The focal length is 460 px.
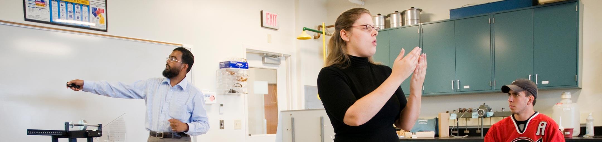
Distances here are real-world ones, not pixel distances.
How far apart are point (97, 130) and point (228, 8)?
2767 mm

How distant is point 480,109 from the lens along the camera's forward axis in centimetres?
516

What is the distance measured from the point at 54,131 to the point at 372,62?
2035mm

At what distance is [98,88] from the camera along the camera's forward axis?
3.26 metres

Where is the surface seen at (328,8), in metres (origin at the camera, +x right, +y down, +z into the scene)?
(0.42, -0.96, 7.02)

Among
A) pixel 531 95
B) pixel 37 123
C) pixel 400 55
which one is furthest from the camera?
pixel 37 123

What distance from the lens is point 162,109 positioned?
3.32 metres

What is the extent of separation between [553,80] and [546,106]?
0.50 meters

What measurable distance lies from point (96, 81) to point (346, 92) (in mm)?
2609

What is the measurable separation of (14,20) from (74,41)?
48 cm

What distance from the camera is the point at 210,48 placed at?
5047mm

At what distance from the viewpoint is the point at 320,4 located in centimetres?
685

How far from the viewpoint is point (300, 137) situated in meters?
4.36

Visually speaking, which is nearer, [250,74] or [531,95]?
[531,95]

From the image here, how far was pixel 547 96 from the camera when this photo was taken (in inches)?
203

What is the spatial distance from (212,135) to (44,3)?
2.09 metres

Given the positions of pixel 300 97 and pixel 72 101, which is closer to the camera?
pixel 72 101

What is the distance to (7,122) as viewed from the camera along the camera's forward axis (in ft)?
11.4

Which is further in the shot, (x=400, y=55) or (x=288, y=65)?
(x=288, y=65)

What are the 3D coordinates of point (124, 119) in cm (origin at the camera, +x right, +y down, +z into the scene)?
(-160, 43, 413)

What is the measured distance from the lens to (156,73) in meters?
4.45

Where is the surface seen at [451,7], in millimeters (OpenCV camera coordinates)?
(1930, -807, 5840)

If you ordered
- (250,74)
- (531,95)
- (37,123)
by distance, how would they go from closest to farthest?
(531,95)
(37,123)
(250,74)
